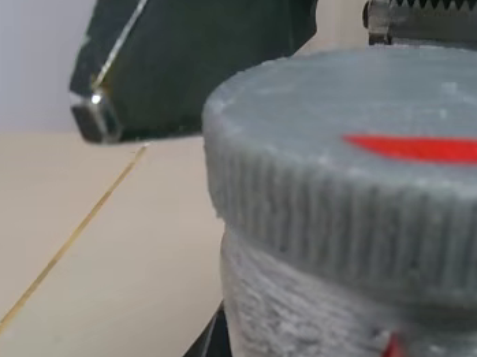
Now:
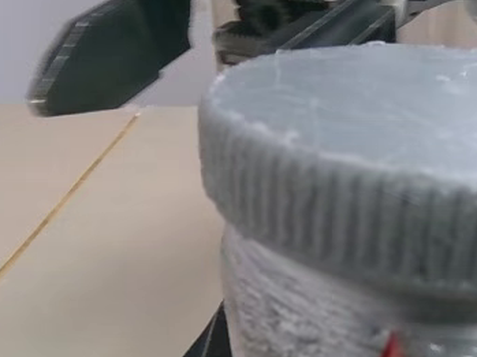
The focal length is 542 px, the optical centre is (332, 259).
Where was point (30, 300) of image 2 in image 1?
[35, 353]
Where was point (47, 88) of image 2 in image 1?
moved
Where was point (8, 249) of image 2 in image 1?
[12, 296]
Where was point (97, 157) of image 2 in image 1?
[106, 193]
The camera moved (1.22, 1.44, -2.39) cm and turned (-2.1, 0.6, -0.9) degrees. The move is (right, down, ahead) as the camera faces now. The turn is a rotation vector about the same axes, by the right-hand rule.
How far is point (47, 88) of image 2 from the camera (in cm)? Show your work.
In image 1: it moved, so can't triangulate
Estimated depth ≈ 12.5 cm
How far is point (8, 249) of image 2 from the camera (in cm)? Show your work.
In image 1: (12, 296)
Lens distortion: small
Without the rotation = (12, 296) rotated by (2.1, -0.6, 0.9) degrees = (4, 271)
Parallax in y = 271 − 249 = 22 px
Pixels from centre = 271 − 259 = 12 px
Depth = (focal length × move down − pixels from centre × move ahead) ÷ parallax = (542 × 1.44 − 12 × (-2.39)) ÷ 22 = (780.48 − (-28.68)) ÷ 22 = 809.16 ÷ 22 = 36.8 cm
